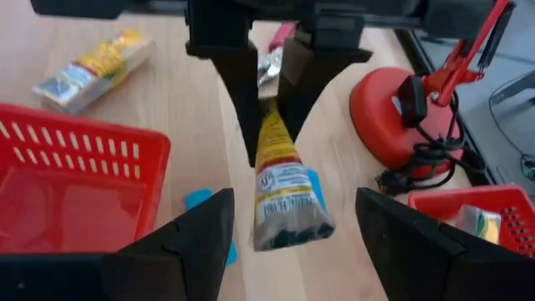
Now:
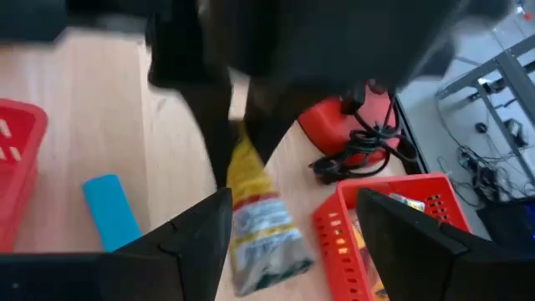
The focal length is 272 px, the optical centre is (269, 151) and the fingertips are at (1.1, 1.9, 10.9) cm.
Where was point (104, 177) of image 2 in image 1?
[201, 191]
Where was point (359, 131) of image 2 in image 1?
[422, 144]
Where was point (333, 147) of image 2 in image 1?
[396, 160]
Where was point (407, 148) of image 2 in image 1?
[473, 160]
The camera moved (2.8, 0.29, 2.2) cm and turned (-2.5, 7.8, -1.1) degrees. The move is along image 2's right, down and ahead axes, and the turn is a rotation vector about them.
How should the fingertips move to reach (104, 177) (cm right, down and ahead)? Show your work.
In image 1: (201, 191)
Lens distortion: small
With the camera's turn undone = (201, 191) rotated by (2.5, -7.8, 1.1) degrees = (160, 179)
Shift in x = 160 − 104 = 56 px
Pixels from centre = 160 − 269 = -109 px
Depth = (focal length × move right − pixels from centre × move ahead) ÷ shift = (272 × 2.8 − (-109) × 2.2) ÷ 56 = (761.6 − (-239.8)) ÷ 56 = 1001.4 ÷ 56 = 17.9 cm
Right of the camera ≈ -11.0 cm
Down from the camera ≈ 1.8 cm
Offset = (right, down, depth) − fingertips = (-11.0, 1.8, 17.9) − (1.1, 1.9, 10.9) = (-12.1, -0.1, 7.0) cm
Between the fingers? no
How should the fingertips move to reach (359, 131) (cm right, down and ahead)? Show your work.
In image 1: (422, 144)
Lens distortion: small, but the shift is too small to rely on once the turn is undone
Depth by eye ≈ 26.7 cm
Right of the camera = (x − centre x) × depth ÷ focal length = (359 − 269) × 26.7 ÷ 272 = 8.8 cm
Down from the camera = (y − centre y) × depth ÷ focal length = (131 − 151) × 26.7 ÷ 272 = -2.0 cm
Offset = (right, down, depth) − fingertips = (8.8, -2.0, 26.7) − (1.1, 1.9, 10.9) = (7.7, -3.9, 15.8) cm
Between the fingers? no
